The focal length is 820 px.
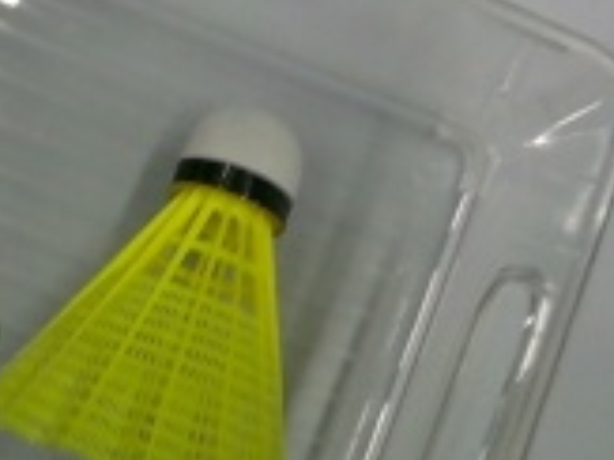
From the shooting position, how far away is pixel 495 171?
0.675 feet

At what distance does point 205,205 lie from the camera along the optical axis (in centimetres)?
17.5

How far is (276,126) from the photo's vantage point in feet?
0.623

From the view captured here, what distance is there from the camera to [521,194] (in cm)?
20.6

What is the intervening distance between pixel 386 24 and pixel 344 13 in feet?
0.036

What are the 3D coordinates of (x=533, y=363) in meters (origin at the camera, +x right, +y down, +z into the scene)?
(0.056, 0.033, 0.206)

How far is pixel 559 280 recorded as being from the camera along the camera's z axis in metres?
0.207

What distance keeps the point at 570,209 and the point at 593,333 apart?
0.032m

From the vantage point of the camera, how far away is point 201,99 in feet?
0.648

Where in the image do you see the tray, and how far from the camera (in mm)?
[499,277], 206 mm

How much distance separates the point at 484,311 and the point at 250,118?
0.075 m

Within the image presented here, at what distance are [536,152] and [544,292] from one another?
3.5 cm

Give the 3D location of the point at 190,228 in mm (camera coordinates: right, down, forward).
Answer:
(-25, -1, 174)

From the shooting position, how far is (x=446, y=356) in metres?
0.204

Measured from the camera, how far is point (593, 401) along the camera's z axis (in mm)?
208

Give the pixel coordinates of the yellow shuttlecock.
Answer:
(178, 341)
